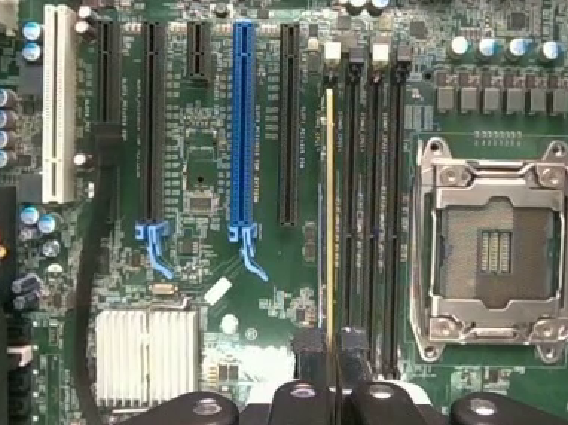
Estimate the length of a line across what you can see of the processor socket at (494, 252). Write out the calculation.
True size ≈ 8.3 cm
Endpoints: (494, 161), (494, 344)
Size in the image = 344 − 161 = 183 px
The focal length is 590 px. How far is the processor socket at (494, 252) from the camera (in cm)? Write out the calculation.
Depth = focal length × true size / size in the image = 590 × 8.3 / 183 = 26.8 cm
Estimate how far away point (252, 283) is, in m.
0.269
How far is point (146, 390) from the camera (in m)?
0.265
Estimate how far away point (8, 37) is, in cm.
26.4
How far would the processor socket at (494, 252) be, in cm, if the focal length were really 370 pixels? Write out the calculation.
Depth = focal length × true size / size in the image = 370 × 8.3 / 183 = 16.8 cm
